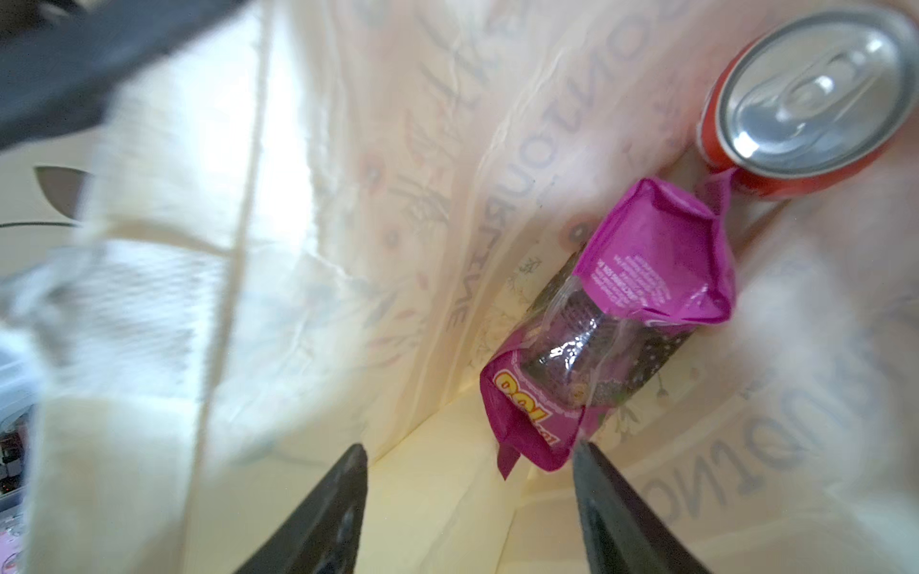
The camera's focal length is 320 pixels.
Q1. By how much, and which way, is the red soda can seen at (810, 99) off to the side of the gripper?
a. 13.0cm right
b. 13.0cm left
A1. a.

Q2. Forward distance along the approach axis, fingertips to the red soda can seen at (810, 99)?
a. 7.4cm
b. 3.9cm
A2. a.

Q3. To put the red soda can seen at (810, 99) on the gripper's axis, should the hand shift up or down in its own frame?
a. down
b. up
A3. b.

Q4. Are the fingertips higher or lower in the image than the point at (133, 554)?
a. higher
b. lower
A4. a.

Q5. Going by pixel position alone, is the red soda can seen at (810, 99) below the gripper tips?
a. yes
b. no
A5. b.

